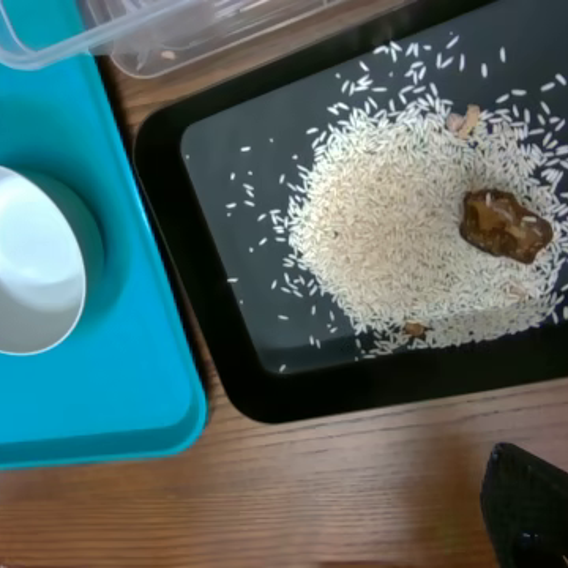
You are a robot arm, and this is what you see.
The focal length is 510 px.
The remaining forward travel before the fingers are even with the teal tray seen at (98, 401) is 23.8 centimeters.
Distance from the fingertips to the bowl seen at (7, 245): 30.4 centimeters.
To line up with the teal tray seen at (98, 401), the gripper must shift left.
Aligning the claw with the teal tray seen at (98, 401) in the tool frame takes 10.4 centimeters to the left and 16.9 centimeters down.
